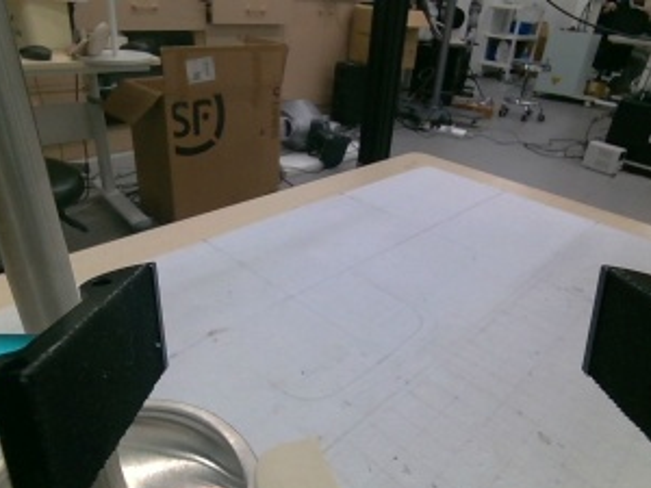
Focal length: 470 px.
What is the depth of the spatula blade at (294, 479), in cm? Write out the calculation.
True span ≈ 4.1 cm
Endpoints: (257, 479), (333, 479)
Apparent span = 333 - 257 = 76 px
Depth = focal length * true span / apparent span = 470 * 4.1 / 76 = 25.4 cm
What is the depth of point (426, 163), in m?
0.777
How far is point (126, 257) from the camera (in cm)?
44.3
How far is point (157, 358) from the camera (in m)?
0.088
